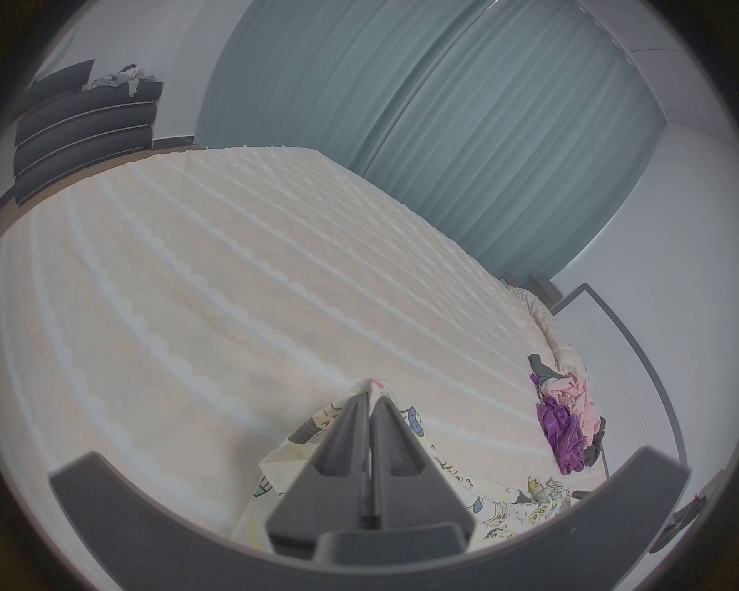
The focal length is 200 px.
The surface at (522, 301) from the surface at (416, 469), distance? (Unit: mm) Number only.
Answer: 1399
camera to the surface at (484, 420) distance pls
(Unit: mm) Number only.
Answer: 254
Looking at this photo, what's the depth of the surface at (416, 469)? (Unit: mm) Number only.
Answer: 49
I'd like the distance from the camera to the surface at (264, 164). (Unit: mm) Number only.
Answer: 471
Judging from the image, how far is the surface at (221, 320) from the surface at (264, 164)? (Unit: mm) Number only.
Answer: 530
How far is the surface at (522, 301) from me, looking through this camera? (Unit: mm) Number only.
Answer: 1069
What's the camera's distance to the surface at (463, 326)? (Unit: mm) Number only.
Answer: 422
